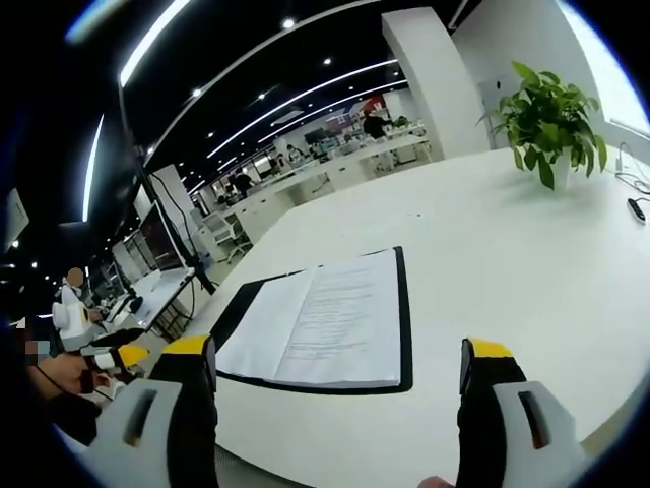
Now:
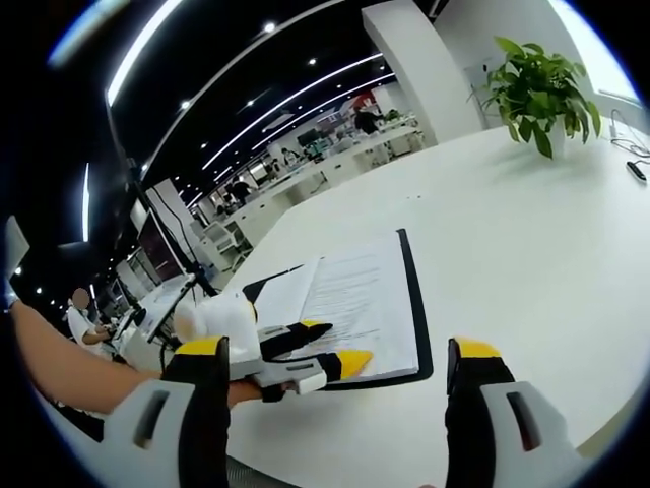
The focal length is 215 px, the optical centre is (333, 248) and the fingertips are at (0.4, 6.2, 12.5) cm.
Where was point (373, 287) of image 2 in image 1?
[366, 301]
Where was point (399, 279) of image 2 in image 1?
[391, 296]
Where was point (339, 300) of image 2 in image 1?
[333, 310]
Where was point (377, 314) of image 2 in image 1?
[366, 328]
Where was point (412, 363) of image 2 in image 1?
[395, 376]
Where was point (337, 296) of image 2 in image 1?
[332, 306]
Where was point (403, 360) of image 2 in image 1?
[386, 372]
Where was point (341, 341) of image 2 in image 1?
[331, 349]
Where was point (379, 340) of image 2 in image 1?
[366, 352]
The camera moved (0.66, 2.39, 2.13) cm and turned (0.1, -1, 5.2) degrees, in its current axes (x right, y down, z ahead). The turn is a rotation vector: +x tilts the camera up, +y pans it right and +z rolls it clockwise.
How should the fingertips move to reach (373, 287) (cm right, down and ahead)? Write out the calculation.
Same point in image 1: (366, 301)
Lens distortion: too large to triangulate
Estimated depth ~ 33.0 cm
Right of the camera = (x - centre x) * depth / focal length = (373 - 333) * 33.0 / 215 = 6.1 cm
Down from the camera = (y - centre y) * depth / focal length = (287 - 248) * 33.0 / 215 = 6.0 cm
Offset = (right, down, depth) - fingertips = (6.1, 6.0, 33.0) - (0.4, 6.2, 12.5) = (5.7, -0.2, 20.5) cm
Would closing now pinch that exact spot? no
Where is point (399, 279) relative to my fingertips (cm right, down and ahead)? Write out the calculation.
Same point in image 1: (391, 296)
Lens distortion: too large to triangulate
Estimated depth ~ 31.7 cm
Right of the camera ~ 10.1 cm
Down from the camera ~ 4.7 cm
Offset = (right, down, depth) - fingertips = (10.1, 4.7, 31.7) - (0.4, 6.2, 12.5) = (9.7, -1.5, 19.2) cm
Would closing now pinch that exact spot? no
